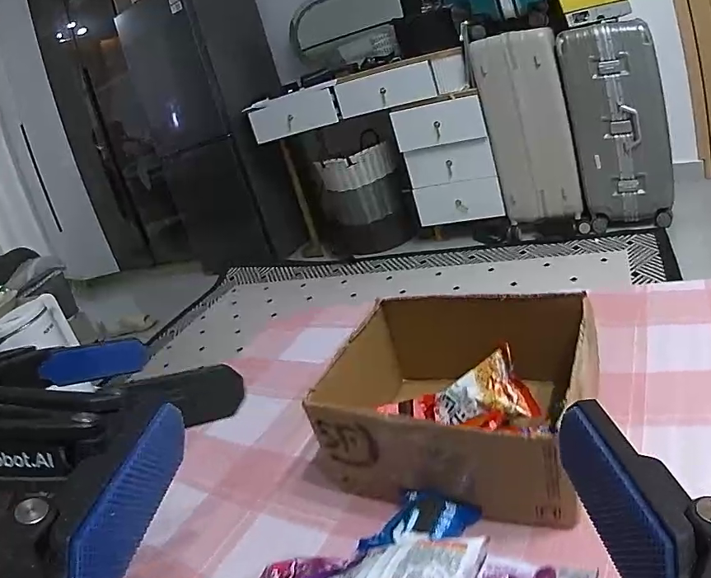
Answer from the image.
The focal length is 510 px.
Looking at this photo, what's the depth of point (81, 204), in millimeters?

3381 millimeters.

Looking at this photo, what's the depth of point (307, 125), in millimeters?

2268 millimeters.

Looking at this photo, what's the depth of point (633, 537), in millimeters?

77 millimeters.

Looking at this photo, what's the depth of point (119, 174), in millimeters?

3134 millimeters.

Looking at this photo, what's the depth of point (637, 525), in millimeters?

77 millimeters.

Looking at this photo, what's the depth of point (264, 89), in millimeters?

2675 millimeters.

